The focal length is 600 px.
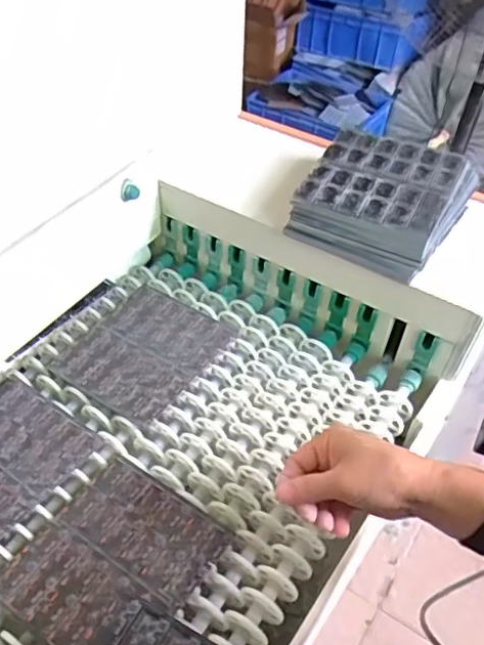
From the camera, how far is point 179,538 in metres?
0.518

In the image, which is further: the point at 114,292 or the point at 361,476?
the point at 114,292

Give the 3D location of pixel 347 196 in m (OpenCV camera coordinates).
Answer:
(0.110, -0.131, 0.653)

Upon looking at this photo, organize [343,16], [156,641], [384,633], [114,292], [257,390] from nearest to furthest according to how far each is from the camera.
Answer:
[156,641], [257,390], [114,292], [384,633], [343,16]

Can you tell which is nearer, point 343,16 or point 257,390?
point 257,390

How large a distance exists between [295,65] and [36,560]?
2.623 meters

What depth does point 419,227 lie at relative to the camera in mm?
615

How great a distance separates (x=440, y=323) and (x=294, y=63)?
240.8 cm

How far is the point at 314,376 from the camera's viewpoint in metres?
0.678

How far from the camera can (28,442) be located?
0.582 m

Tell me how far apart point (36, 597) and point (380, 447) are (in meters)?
0.308

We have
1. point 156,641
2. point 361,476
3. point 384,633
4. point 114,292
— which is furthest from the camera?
point 384,633

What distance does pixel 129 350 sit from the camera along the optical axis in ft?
2.226

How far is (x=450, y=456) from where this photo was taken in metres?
1.840

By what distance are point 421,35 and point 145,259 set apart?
215.9cm

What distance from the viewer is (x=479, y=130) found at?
90.61 inches

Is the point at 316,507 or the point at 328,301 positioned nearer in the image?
the point at 316,507

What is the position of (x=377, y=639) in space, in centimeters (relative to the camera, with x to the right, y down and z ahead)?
(31.6, 74.0, 136.1)

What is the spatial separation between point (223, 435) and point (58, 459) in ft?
0.547

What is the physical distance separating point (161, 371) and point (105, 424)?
0.278 feet

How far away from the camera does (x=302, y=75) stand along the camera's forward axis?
8.593 feet

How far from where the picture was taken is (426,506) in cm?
45.2

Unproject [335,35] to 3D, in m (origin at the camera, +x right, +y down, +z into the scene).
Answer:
(0.382, -1.184, 2.644)
